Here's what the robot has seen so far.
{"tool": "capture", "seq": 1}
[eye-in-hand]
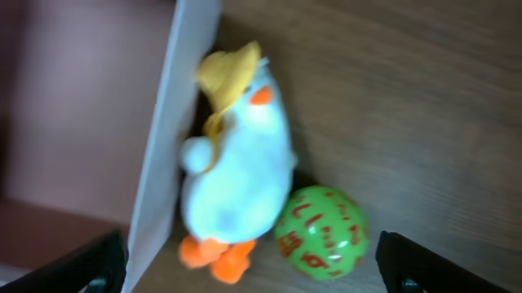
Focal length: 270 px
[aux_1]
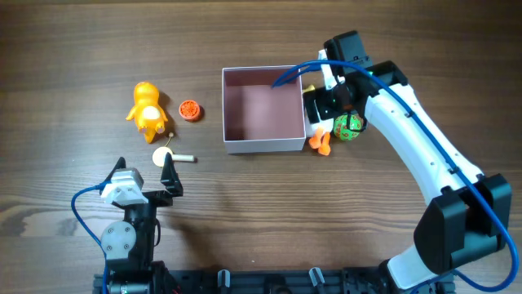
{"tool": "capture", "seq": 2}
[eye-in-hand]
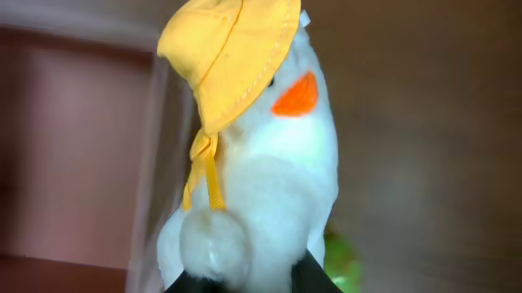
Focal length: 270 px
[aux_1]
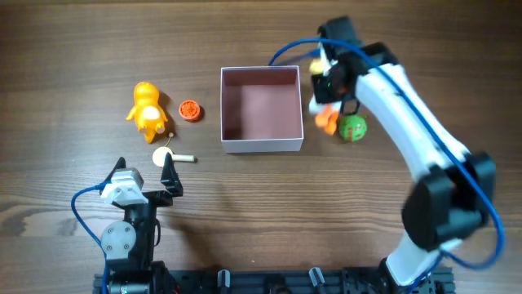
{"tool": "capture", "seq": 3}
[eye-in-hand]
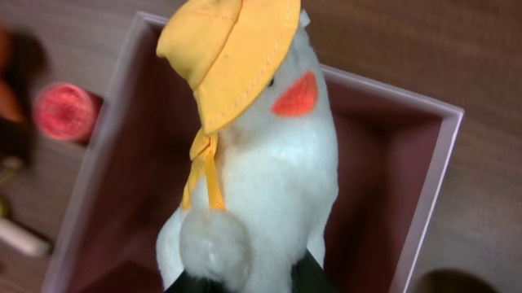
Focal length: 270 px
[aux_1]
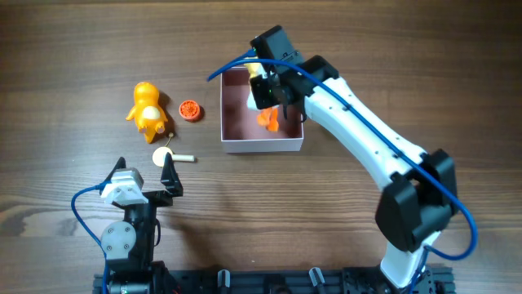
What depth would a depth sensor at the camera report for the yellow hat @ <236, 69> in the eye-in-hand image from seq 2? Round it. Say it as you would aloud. eight centimetres
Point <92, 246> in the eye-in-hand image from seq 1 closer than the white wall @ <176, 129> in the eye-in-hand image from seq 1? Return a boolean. true
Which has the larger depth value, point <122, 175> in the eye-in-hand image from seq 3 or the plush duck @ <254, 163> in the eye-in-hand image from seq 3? point <122, 175> in the eye-in-hand image from seq 3
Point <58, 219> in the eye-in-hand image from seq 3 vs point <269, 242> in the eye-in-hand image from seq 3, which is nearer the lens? point <269, 242> in the eye-in-hand image from seq 3
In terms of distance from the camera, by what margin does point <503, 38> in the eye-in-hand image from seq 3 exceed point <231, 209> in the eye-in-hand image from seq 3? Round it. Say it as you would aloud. sixteen centimetres
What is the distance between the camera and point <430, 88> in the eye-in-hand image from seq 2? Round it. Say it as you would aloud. twenty-four centimetres
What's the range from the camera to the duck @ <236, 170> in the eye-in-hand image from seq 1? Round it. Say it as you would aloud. seventeen centimetres
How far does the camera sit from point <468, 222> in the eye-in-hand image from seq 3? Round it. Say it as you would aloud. twenty-two centimetres
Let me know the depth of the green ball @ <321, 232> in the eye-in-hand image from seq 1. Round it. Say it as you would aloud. sixteen centimetres
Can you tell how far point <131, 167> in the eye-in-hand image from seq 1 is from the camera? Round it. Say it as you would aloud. twenty-two centimetres
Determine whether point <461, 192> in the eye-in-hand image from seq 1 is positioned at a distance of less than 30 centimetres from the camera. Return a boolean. true
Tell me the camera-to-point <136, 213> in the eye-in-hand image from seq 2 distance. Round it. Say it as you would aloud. twenty-three centimetres
